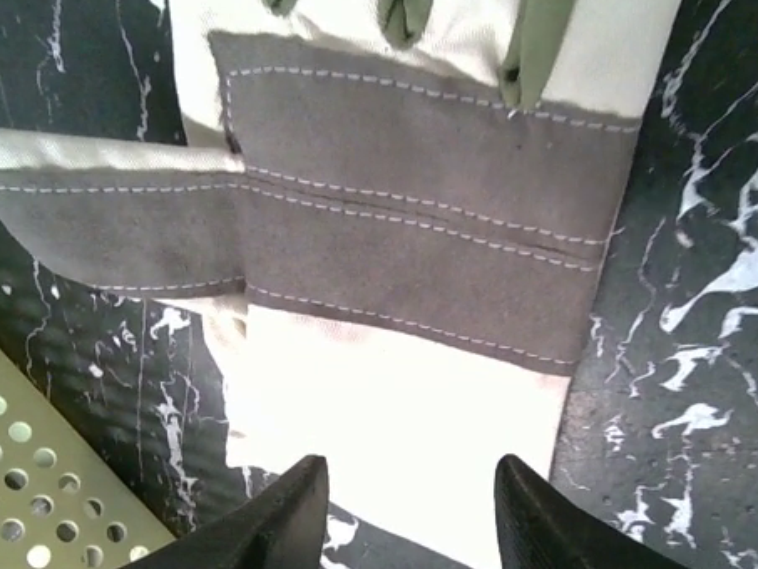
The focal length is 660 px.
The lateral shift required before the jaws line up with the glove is 1.0cm to the left.
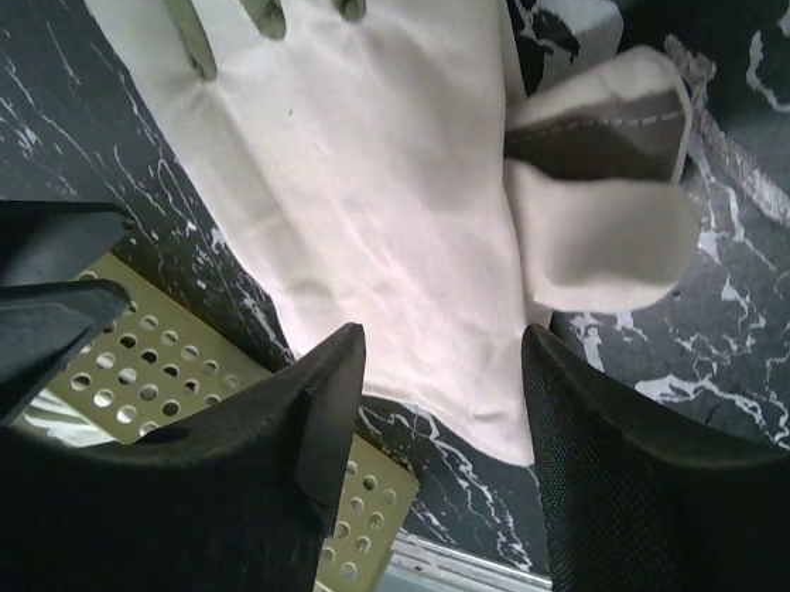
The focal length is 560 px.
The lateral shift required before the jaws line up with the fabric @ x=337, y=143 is 3.4cm to the left.
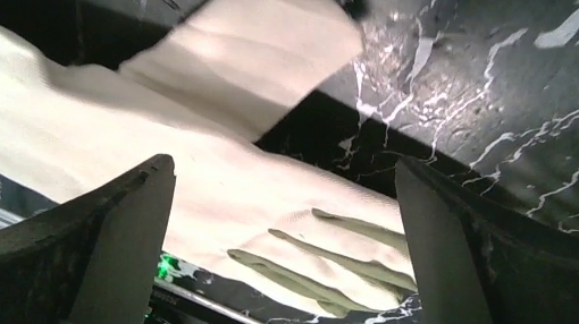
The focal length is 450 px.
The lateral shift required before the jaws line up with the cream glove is 0.5cm to the left.
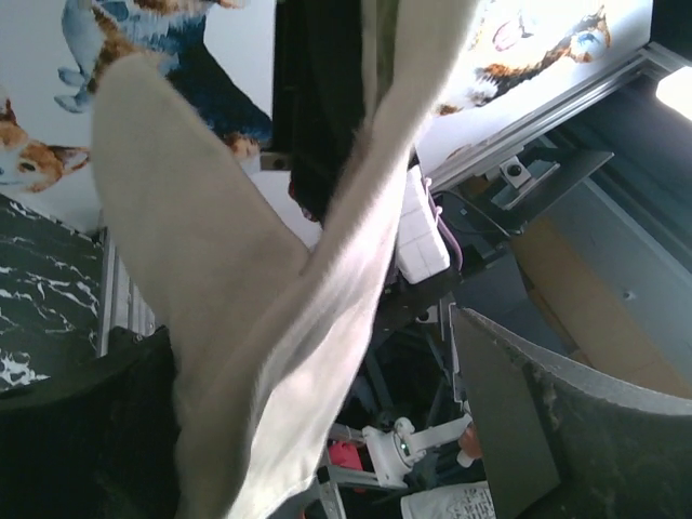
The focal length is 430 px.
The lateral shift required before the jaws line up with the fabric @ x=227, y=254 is 2.5cm to the left.
